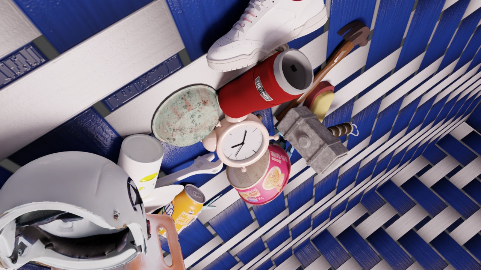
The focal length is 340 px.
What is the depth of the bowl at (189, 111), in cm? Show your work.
Opposite edges: (152, 117), (219, 117)
True size across the line of sight: about 13.7 cm
Size in pixels = 219 - 152 = 67 px
Depth = focal length * true size / size in pixels = 340 * 13.7 / 67 = 69.5 cm
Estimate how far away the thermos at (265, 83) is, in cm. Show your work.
Opposite edges: (223, 112), (309, 61)
True size across the line of sight: about 18.9 cm
Size in pixels = sqrt((309 - 223)^2 + (112 - 61)^2) = 100 px
Depth = focal length * true size / size in pixels = 340 * 18.9 / 100 = 64.3 cm
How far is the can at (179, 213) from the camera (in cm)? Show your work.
Opposite edges: (159, 233), (201, 191)
True size across the line of sight: about 15.9 cm
Size in pixels = sqrt((201 - 159)^2 + (233 - 191)^2) = 59 px
Depth = focal length * true size / size in pixels = 340 * 15.9 / 59 = 91.6 cm
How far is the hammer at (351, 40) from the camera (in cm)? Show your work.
Opposite edges: (276, 117), (369, 33)
True size across the line of sight: about 32.7 cm
Size in pixels = sqrt((369 - 276)^2 + (117 - 33)^2) = 125 px
Depth = focal length * true size / size in pixels = 340 * 32.7 / 125 = 88.9 cm
